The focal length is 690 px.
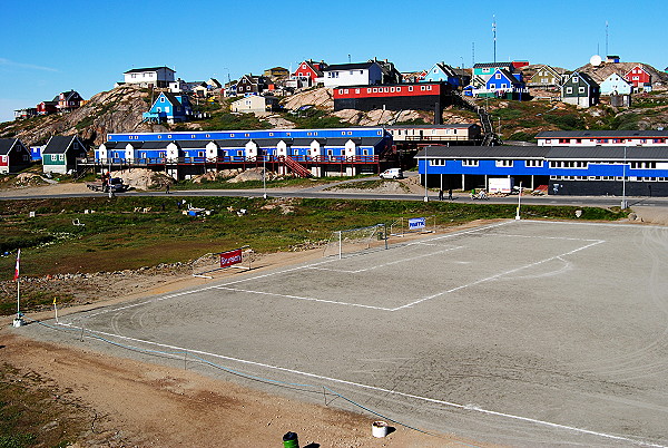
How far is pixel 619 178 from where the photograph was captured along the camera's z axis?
72750mm

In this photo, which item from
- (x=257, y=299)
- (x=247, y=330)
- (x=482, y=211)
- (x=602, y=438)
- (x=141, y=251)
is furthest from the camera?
(x=482, y=211)

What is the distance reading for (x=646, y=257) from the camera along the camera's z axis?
43.5 meters

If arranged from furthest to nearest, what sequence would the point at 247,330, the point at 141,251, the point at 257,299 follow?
1. the point at 141,251
2. the point at 257,299
3. the point at 247,330

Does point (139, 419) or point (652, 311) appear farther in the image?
point (652, 311)

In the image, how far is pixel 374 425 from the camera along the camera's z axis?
18.7 metres

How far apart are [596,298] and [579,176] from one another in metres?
44.4

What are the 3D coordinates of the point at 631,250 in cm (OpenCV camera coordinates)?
(2002, 176, 4619)

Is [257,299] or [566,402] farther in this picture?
[257,299]

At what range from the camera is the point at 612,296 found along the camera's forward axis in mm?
33688

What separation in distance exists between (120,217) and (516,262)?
48.5 meters

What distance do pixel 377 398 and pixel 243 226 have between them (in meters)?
47.0

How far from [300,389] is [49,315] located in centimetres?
1604

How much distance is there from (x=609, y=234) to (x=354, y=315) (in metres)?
30.2

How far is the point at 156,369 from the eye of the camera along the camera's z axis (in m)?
24.5

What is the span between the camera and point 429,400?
21000 mm

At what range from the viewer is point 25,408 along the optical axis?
70.6ft

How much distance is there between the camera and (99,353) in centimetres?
2631

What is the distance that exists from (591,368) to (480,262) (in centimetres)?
1939

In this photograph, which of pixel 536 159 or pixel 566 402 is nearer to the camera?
pixel 566 402

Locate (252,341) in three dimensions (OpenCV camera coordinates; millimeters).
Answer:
(-3258, 4676, 27359)

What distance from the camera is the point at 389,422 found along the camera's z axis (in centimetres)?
1952

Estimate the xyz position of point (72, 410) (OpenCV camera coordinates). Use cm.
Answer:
(-806, 575, 2120)
